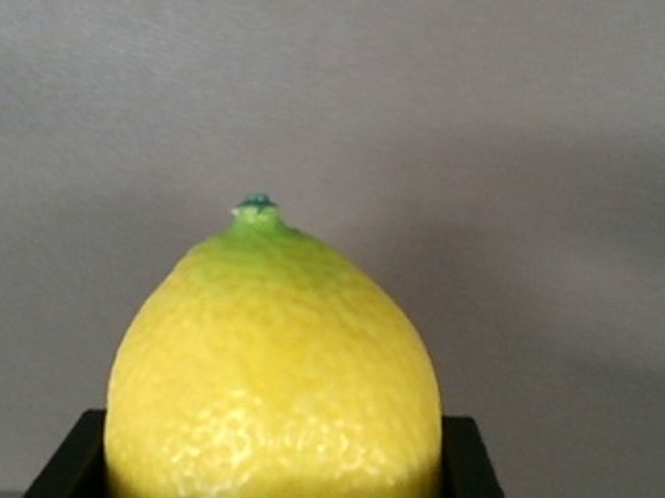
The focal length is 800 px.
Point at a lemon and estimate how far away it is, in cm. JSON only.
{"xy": [273, 406], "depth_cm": 12.5}
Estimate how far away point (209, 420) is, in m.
0.126
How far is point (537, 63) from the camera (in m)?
0.215
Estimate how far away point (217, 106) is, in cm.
22.4
